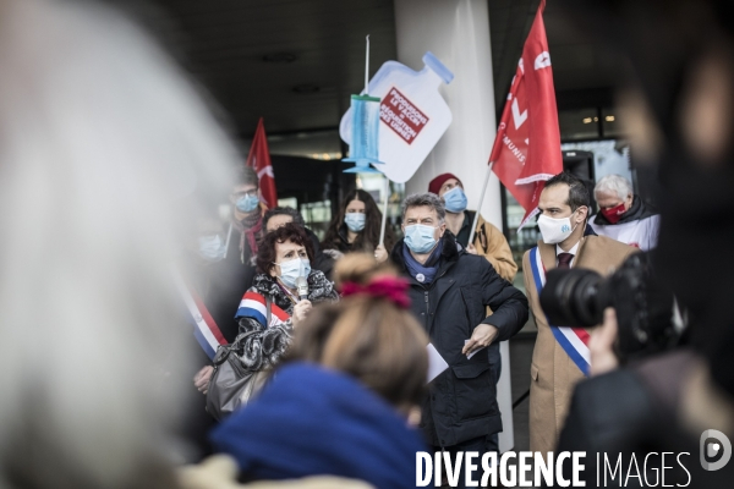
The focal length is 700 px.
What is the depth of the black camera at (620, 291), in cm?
138.8
